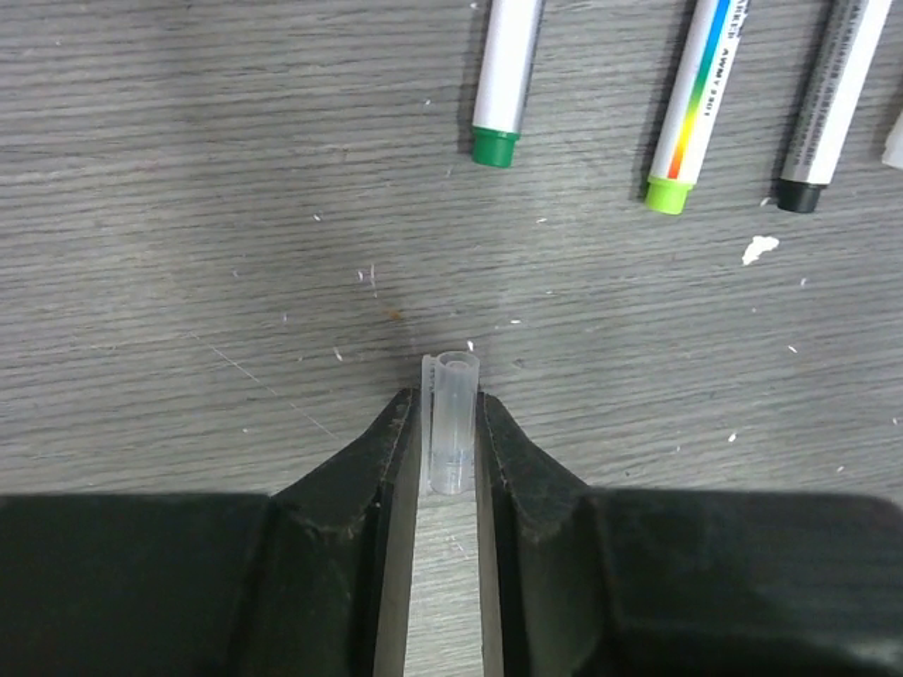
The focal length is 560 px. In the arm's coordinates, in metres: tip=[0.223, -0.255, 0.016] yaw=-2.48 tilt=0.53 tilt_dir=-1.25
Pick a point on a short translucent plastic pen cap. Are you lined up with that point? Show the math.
Short translucent plastic pen cap: at (453, 373)
Spot straight below the gripper: (443, 403)
Error right in the picture ~ 0.002 m
Error up in the picture ~ 0.011 m
Picture right, in the arm's axes = (cos(yaw), sin(yaw)) = (cos(-2.48), sin(-2.48)) = (-0.789, -0.614)
Picture up, in the arm's axes = (-sin(yaw), cos(yaw)) = (0.614, -0.789)
Move = error right * picture right + error up * picture up = 0.002 * (-0.789, -0.614) + 0.011 * (0.614, -0.789) = (0.005, -0.010) m
Goal = tip + move = (0.223, -0.255) + (0.005, -0.010) = (0.228, -0.265) m
Distance to move = sqrt(0.005**2 + (-0.010)**2) = 0.011 m
Lined up (within 0.02 m)? 0.011 < 0.02, so yes
